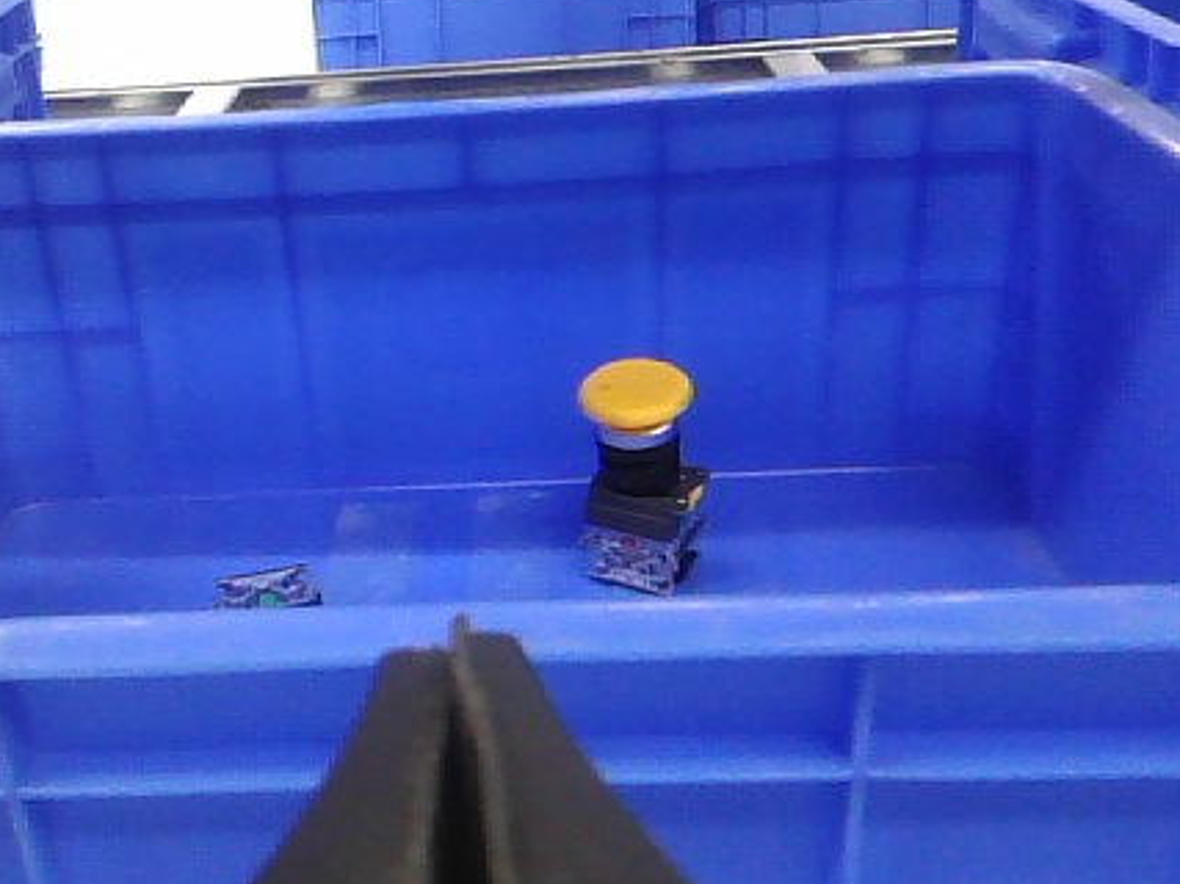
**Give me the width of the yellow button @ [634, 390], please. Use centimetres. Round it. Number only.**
4

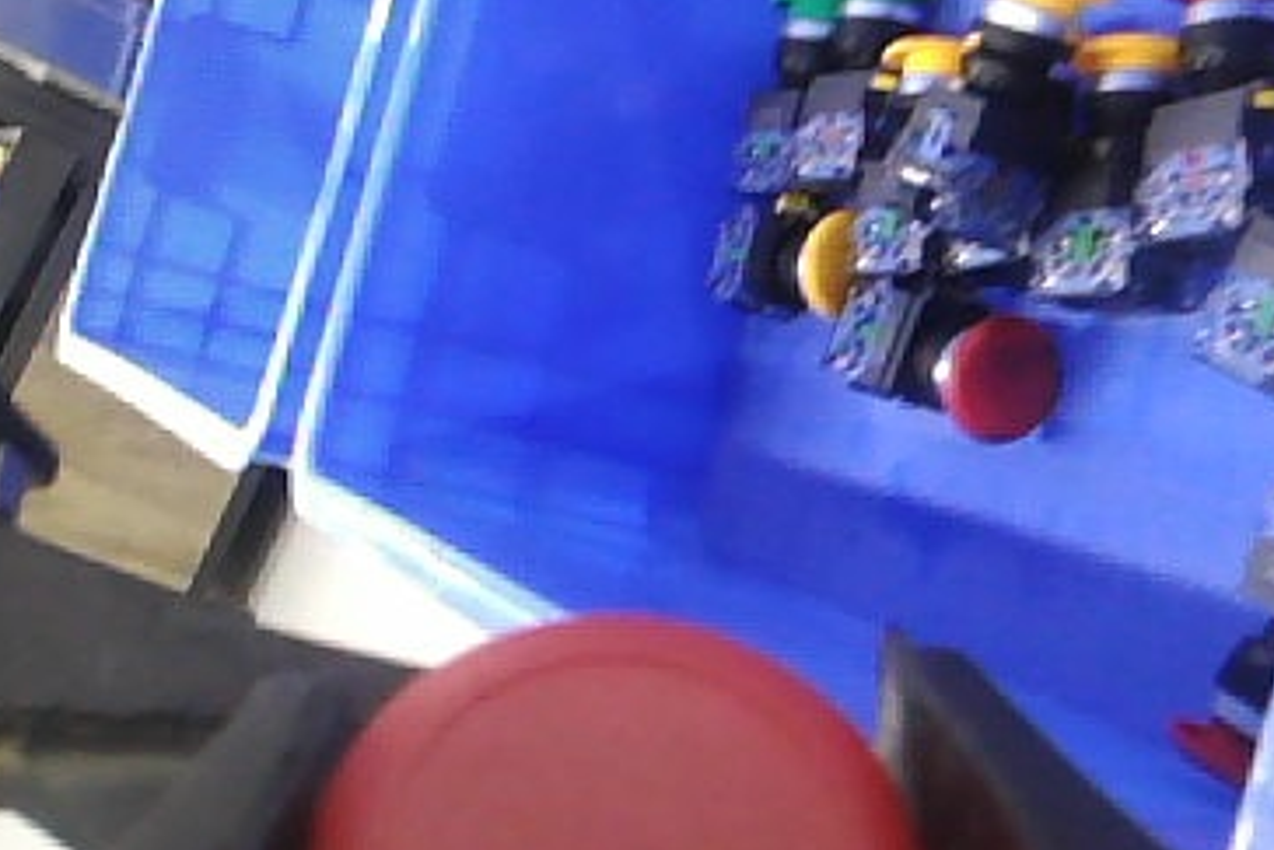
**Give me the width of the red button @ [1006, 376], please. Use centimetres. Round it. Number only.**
4

